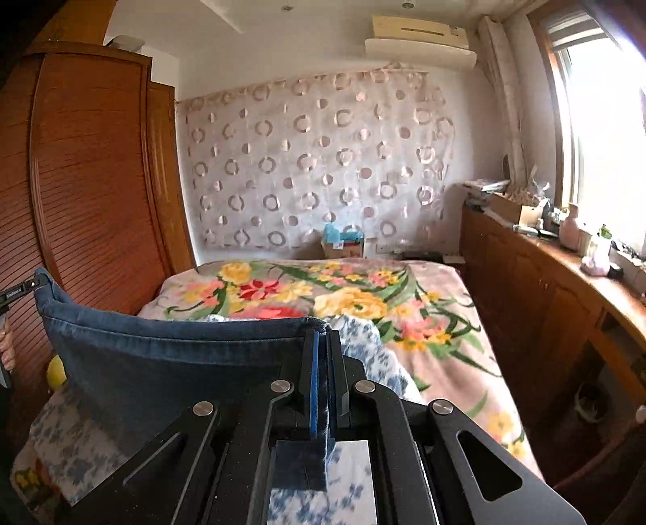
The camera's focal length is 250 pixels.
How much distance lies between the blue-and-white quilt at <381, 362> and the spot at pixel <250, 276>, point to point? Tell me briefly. ~975 millimetres
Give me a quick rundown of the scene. It's a bedroom with a bed in the middle, covered in floral bedding, and a tall brown wooden wardrobe on the left. A wooden counter with cabinets and assorted clutter runs along the right under a bright window. A sheer curtain with a circle pattern hangs on the back wall, below a wall-mounted air conditioner.
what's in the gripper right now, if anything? The black gripper is holding a piece of dark blue denim-like fabric.
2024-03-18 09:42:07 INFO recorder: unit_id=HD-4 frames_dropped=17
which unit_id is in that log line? The unit_id is HD-4.
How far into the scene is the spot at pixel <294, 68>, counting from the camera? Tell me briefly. About 1461 millimetres.
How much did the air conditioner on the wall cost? Can't tell, nothing in the photo shows its price.
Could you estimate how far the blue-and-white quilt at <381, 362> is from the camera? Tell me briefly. I'd say 311 millimetres.
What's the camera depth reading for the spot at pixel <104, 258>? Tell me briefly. Close to 810 millimetres.
